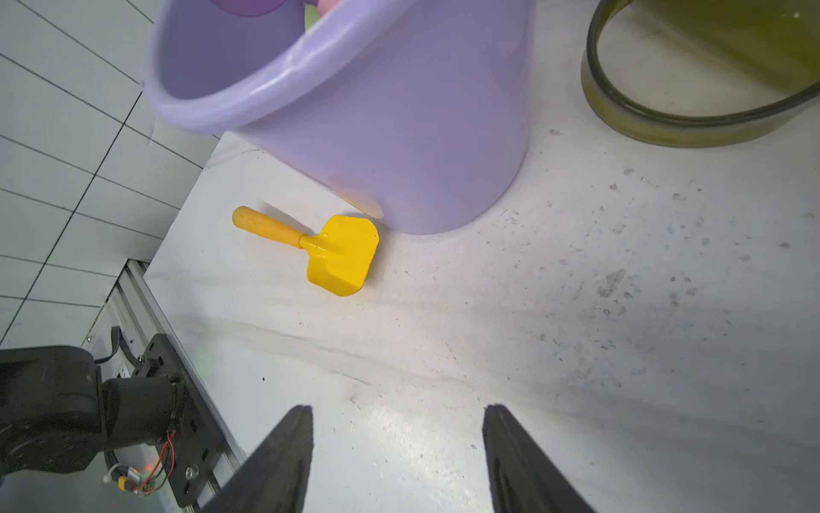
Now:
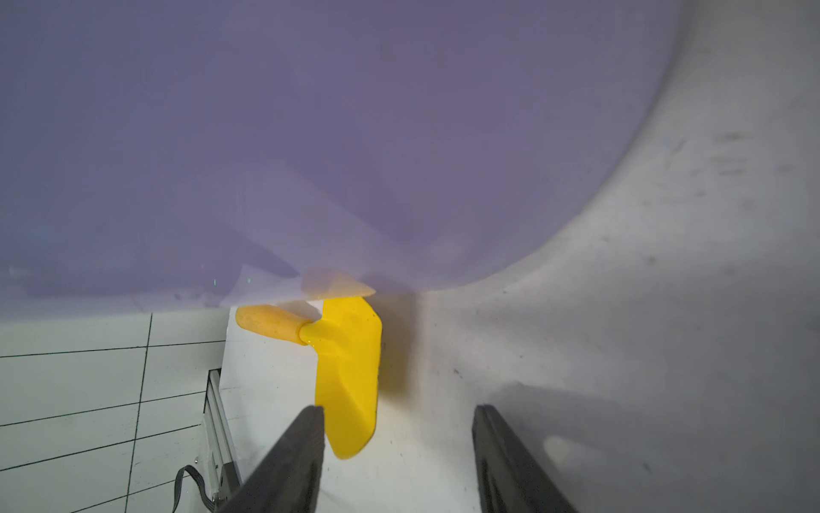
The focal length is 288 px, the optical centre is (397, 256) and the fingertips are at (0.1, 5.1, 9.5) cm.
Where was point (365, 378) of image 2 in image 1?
[356, 270]
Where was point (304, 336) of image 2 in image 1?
[304, 242]
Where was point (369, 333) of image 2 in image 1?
[365, 248]
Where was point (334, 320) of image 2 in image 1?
[331, 236]
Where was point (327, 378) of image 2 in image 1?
[320, 271]
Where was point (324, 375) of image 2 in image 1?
[316, 266]
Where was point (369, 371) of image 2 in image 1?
[361, 267]
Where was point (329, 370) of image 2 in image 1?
[322, 267]
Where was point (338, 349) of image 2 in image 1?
[332, 256]
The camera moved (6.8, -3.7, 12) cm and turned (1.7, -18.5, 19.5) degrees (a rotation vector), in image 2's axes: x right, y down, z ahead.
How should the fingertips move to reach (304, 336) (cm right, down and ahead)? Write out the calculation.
Match in image 1: (304, 242)
Lens distortion: small
Without the rotation = (304, 242) rotated by (-1.7, 18.5, -19.5) degrees = (400, 266)
Disparity in x = 400 - 304 = 96 px
Pixels from centre = 400 - 397 = 3 px
Depth = (focal length * move right - pixels from centre * move ahead) / disparity = (288 * 6.8 - 3 * 12) / 96 = (1958.4 - 36) / 96 = 1922.4 / 96 = 20.0 cm
Right of the camera: about -6.5 cm
Down from the camera: about 5.1 cm
Offset = (right, down, depth) - fingertips = (-6.5, 5.1, 20.0) - (0.1, 5.1, 9.5) = (-6.6, 0.0, 10.5) cm
If I closed now, would that point be between the fingertips? no
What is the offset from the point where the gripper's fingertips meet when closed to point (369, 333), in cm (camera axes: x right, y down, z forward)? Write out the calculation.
Match in image 1: (365, 248)
Lens distortion: small
Without the rotation = (365, 248) rotated by (-1.7, 18.5, -19.5) degrees = (458, 252)
Disparity in x = 458 - 369 = 89 px
Pixels from centre = 458 - 397 = 61 px
Depth = (focal length * move right - pixels from centre * move ahead) / disparity = (288 * 6.8 - 61 * 12) / 89 = (1958.4 - 732) / 89 = 1226.4 / 89 = 13.8 cm
Right of the camera: about -1.4 cm
Down from the camera: about 3.4 cm
Offset = (right, down, depth) - fingertips = (-1.4, 3.4, 13.8) - (0.1, 5.1, 9.5) = (-1.5, -1.7, 4.3) cm
If I closed now, would that point be between the fingertips? no
